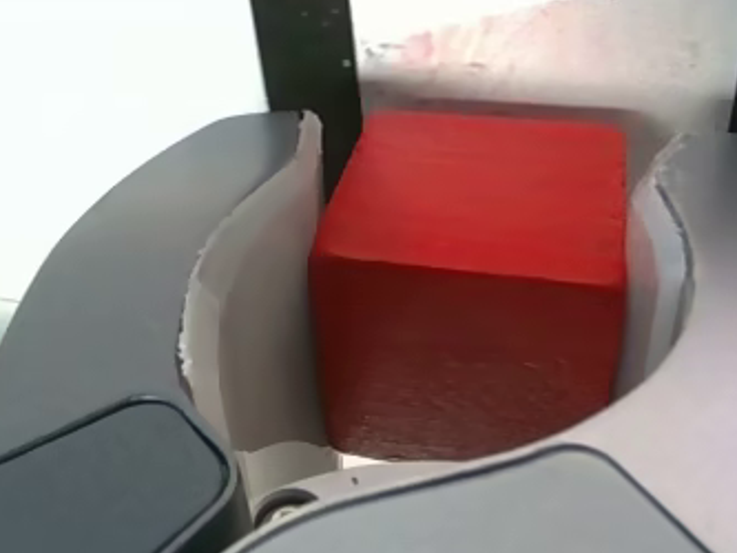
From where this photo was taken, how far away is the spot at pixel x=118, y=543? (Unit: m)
0.065 m

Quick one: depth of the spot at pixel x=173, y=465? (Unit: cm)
7.0 cm

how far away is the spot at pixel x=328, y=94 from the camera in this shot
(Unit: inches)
6.1 in

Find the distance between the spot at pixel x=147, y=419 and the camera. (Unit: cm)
7.4 cm

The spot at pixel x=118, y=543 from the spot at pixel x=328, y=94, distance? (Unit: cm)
10.4 cm

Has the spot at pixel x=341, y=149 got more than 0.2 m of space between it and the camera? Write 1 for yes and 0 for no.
0

